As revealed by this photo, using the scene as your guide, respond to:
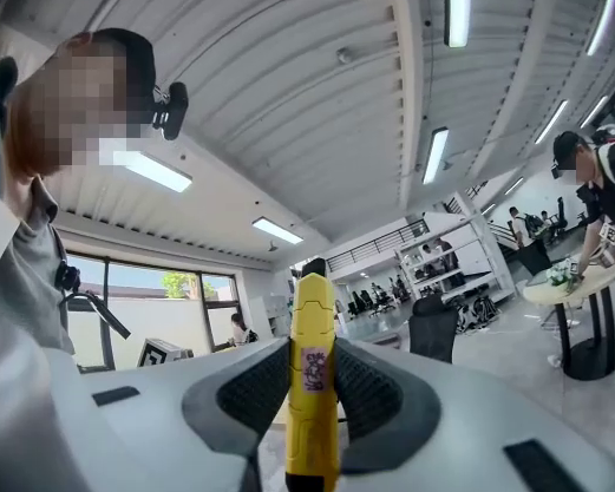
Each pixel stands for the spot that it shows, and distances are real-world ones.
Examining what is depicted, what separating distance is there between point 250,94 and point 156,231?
2379mm

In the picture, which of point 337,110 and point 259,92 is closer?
point 259,92

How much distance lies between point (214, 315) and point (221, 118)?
3385 millimetres

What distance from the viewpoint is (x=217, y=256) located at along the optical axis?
3.500 meters

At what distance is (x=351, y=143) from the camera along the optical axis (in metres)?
2.016

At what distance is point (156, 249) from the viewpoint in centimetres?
235.4

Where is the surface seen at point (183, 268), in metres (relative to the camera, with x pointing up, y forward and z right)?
(-0.407, 3.033, -2.374)

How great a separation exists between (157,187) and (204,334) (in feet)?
8.724

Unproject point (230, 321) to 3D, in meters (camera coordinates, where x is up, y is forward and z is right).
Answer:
(-1.478, 3.212, -1.520)

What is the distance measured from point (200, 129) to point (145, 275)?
2513 millimetres

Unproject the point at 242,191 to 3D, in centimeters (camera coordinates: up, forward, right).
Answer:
(72.2, 225.9, -85.7)

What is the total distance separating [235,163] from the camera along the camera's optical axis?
1.754 meters

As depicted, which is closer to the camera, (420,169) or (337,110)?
(337,110)

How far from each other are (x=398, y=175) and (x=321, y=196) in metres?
1.443

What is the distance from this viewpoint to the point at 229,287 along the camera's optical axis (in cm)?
401.3

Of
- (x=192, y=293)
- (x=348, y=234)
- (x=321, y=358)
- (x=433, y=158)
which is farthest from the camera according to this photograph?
(x=348, y=234)

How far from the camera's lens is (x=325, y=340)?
99 millimetres

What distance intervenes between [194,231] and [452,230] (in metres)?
5.076

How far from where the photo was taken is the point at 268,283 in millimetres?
4845

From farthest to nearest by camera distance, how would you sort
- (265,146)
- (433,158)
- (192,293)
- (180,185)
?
(192,293)
(433,158)
(265,146)
(180,185)

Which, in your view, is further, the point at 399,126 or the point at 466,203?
the point at 466,203

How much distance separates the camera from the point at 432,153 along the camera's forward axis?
75.91 inches

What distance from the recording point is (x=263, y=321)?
11.645ft
